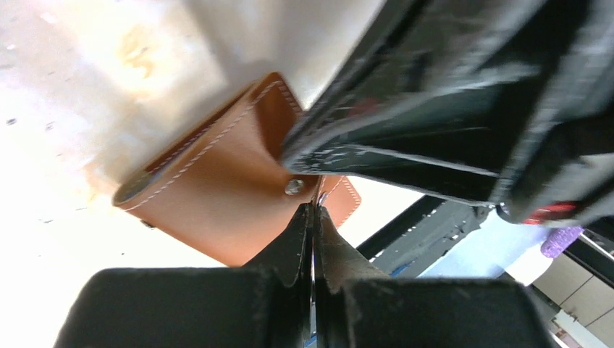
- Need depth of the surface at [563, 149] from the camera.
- Maybe 6.4 centimetres.
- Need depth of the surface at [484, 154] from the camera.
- Maybe 9.1 centimetres.
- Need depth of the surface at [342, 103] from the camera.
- Maybe 9.4 centimetres.
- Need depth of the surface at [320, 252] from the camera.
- Maybe 8.9 centimetres.
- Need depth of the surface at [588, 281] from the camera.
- Maybe 316.7 centimetres.
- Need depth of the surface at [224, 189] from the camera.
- Maybe 13.1 centimetres.
